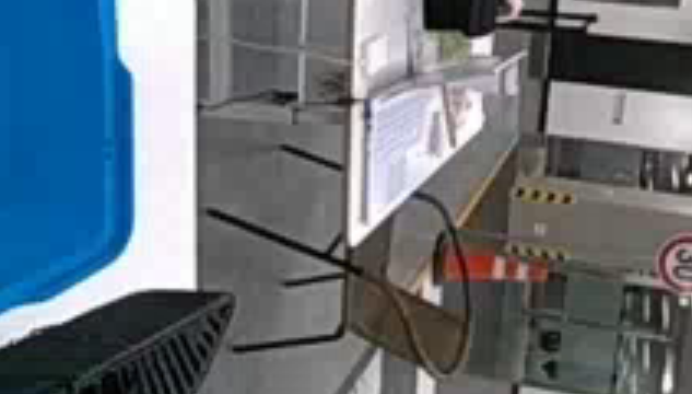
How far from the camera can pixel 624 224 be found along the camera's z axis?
311.15 inches

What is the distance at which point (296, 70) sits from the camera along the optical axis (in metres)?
2.515

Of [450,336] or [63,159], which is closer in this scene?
[63,159]

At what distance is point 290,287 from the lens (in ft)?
9.388

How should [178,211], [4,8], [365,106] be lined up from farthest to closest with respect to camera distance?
[365,106], [178,211], [4,8]

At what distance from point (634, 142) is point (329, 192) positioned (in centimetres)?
745.6

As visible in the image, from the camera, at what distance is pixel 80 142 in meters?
0.467

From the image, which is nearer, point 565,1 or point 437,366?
point 437,366

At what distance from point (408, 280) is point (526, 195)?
399.5 centimetres

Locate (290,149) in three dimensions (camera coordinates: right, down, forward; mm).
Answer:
(-184, -171, 2566)

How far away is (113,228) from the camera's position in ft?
1.574

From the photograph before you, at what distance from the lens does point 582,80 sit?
9.199 m

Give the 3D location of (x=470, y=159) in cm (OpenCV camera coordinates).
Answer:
(113.0, -33.9, 635.1)

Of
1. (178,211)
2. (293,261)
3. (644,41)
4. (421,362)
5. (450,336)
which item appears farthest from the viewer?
(644,41)

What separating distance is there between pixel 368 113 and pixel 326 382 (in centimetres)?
242.3

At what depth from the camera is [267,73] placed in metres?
2.390

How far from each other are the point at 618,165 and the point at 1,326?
10.002 metres

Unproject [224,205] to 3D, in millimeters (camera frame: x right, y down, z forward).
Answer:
(-360, 19, 2312)

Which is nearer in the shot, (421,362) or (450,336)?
(421,362)

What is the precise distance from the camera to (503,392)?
33.024 feet

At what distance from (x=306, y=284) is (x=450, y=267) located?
109.52 inches

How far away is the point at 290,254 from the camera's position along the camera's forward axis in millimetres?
2818

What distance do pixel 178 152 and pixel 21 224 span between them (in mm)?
204
